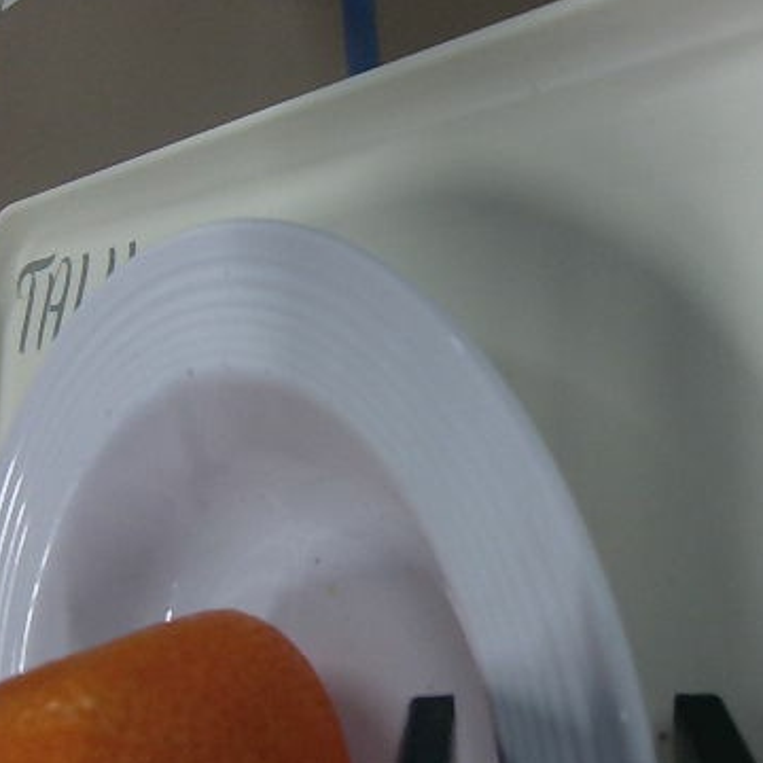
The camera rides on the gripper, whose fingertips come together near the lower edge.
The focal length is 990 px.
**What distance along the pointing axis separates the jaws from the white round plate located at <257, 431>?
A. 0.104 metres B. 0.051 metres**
B. 0.051 metres

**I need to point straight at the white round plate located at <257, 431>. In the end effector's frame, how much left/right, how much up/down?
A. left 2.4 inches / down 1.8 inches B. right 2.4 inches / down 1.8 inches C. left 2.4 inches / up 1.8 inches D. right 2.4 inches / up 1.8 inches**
C. left 2.4 inches / up 1.8 inches

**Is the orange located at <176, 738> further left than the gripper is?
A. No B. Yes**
B. Yes

